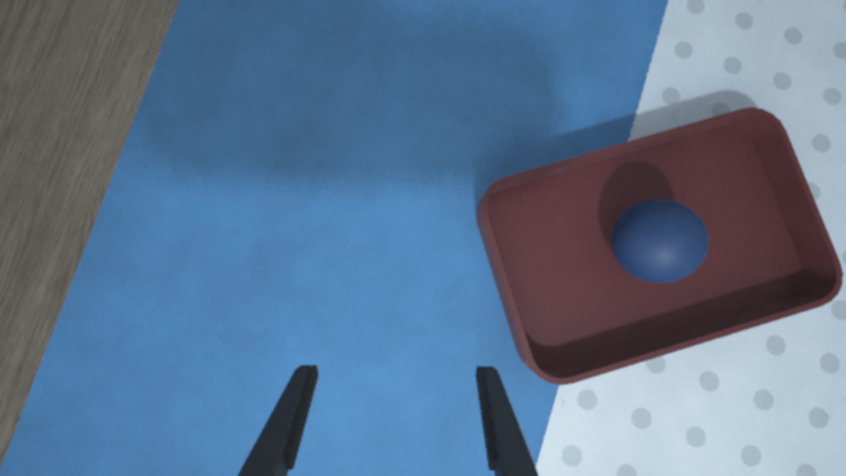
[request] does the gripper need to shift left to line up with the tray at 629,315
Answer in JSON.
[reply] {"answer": false}
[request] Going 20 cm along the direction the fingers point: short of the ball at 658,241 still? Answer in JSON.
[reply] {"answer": false}
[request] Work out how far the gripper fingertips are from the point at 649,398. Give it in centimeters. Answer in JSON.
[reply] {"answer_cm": 17.6}
